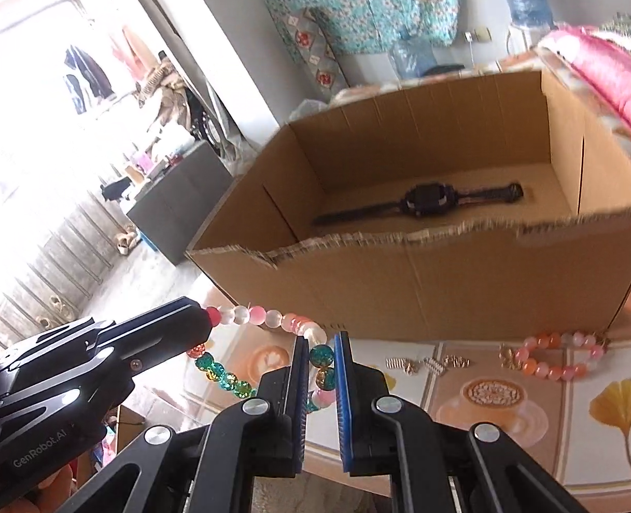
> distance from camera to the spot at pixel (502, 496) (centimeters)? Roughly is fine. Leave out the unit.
4
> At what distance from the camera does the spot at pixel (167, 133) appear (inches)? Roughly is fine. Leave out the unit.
67
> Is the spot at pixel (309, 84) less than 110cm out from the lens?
No
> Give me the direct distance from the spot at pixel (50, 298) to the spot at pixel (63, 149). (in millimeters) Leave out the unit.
1148
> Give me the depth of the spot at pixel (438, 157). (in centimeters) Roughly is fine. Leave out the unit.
34
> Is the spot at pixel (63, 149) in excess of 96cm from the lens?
Yes
